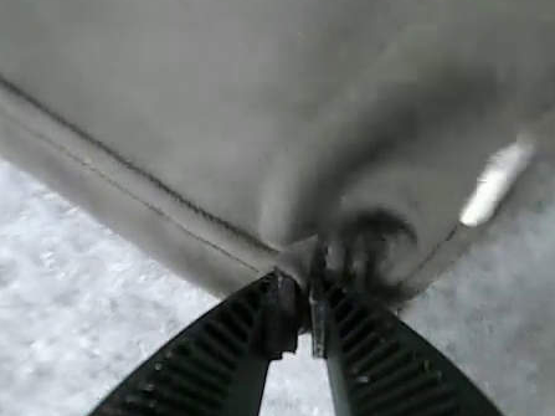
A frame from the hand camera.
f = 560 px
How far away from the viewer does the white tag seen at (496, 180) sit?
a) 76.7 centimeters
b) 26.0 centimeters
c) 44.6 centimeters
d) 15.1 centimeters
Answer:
d) 15.1 centimeters
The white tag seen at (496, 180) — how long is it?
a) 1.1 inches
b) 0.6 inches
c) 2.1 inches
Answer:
a) 1.1 inches
